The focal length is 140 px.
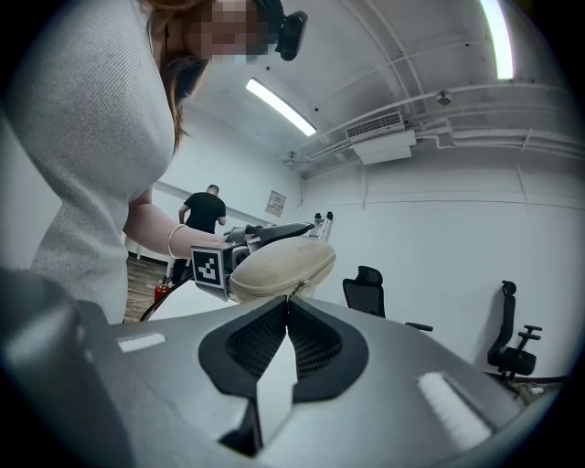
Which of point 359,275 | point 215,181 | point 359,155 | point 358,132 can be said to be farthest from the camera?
point 215,181

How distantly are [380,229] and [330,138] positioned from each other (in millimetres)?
1845

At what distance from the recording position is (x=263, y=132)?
2.477 m

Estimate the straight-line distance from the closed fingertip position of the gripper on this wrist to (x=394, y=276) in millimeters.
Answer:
2090

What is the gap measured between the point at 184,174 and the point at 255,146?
5.573ft

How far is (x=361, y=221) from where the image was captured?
213.3 centimetres

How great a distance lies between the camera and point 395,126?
1342mm

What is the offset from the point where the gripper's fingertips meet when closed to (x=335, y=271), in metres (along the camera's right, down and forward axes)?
(0.772, 0.656, 2.125)

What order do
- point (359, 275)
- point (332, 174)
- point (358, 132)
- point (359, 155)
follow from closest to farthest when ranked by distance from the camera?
1. point (359, 275)
2. point (358, 132)
3. point (359, 155)
4. point (332, 174)

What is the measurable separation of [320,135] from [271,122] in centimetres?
101.1

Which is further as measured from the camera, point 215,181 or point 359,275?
point 215,181

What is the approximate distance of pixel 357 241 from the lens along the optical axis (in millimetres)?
2094

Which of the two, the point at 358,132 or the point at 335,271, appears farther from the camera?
the point at 335,271

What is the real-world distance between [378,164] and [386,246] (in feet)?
4.870

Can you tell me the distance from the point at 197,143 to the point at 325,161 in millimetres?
2812

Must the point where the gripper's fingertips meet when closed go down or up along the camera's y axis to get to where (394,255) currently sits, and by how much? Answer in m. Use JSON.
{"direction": "down", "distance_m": 0.308}

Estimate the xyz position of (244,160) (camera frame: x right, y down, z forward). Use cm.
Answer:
(-100.1, -152.2, 279.6)

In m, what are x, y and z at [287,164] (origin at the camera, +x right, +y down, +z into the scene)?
(-0.059, -1.571, 3.199)

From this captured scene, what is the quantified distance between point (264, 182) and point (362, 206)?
214.4 centimetres

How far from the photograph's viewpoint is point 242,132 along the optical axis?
2.530 m

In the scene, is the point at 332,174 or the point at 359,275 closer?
the point at 359,275

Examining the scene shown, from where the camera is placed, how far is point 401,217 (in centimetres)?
166.0

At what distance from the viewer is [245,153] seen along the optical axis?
9.207ft

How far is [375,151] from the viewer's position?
5.830ft

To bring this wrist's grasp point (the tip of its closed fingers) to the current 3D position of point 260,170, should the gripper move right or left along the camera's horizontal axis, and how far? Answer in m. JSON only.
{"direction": "left", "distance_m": 0.663}

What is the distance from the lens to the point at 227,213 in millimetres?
2629

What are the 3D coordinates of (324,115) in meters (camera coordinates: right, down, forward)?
(0.579, -1.929, 1.925)
